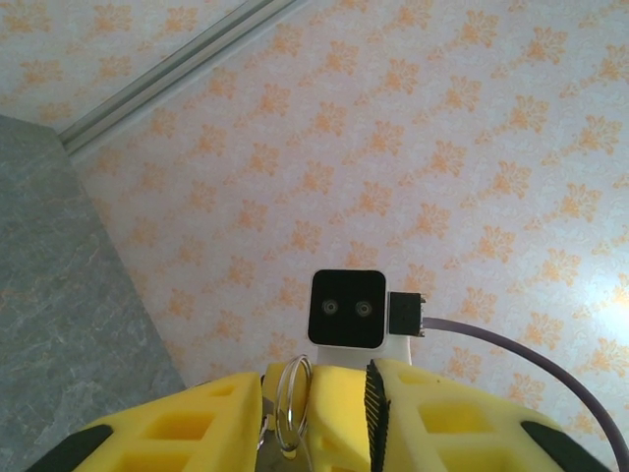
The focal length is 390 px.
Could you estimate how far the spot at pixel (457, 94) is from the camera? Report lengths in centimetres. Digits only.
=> 56.0
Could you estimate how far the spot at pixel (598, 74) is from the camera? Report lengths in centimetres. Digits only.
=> 52.0
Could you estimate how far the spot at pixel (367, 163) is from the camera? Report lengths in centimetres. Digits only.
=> 59.2
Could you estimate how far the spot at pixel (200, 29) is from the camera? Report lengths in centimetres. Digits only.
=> 59.0
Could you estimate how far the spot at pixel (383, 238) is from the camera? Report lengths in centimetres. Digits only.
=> 59.3
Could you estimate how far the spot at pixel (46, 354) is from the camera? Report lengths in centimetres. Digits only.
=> 43.4
